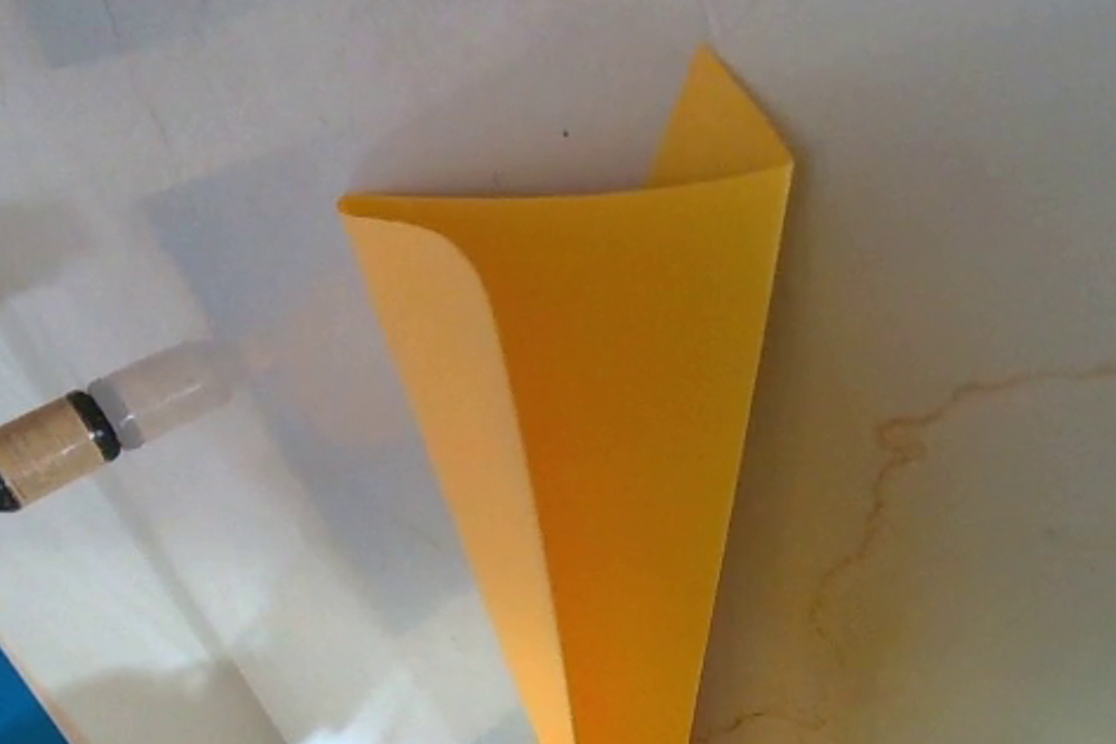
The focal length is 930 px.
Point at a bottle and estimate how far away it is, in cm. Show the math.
Location: (5, 468)
Opposite edges: (60, 399), (95, 469)
Apparent span = sqrt((95 - 60)^2 + (469 - 399)^2) = 78 px
True span: about 4.2 cm
Distance = focal length * true span / apparent span = 930 * 4.2 / 78 = 50.1 cm
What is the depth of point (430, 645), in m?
0.227
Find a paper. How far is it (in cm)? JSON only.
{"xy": [572, 334], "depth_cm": 7.9}
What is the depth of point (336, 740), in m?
0.486
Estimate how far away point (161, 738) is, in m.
0.721
